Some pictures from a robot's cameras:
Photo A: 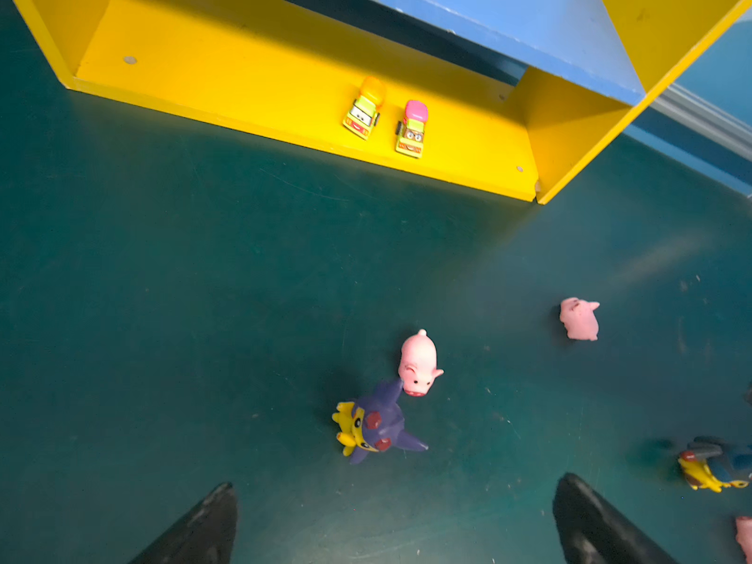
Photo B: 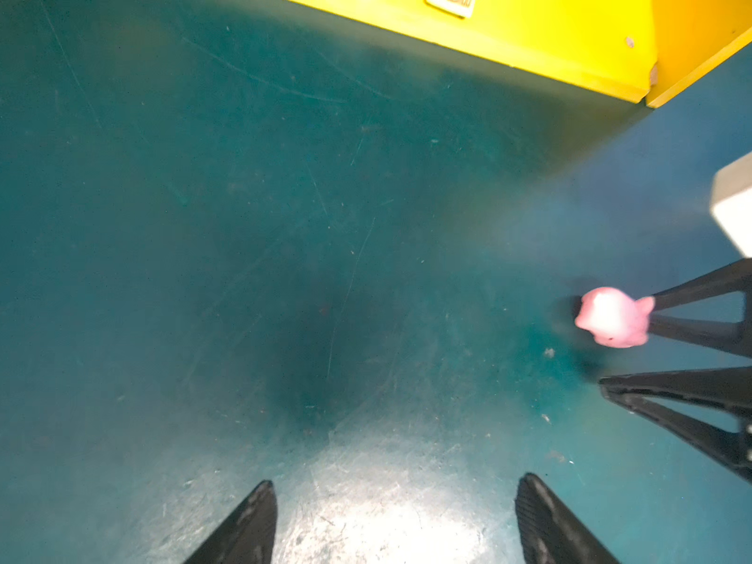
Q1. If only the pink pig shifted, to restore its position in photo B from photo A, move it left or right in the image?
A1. right

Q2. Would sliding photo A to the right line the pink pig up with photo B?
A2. yes

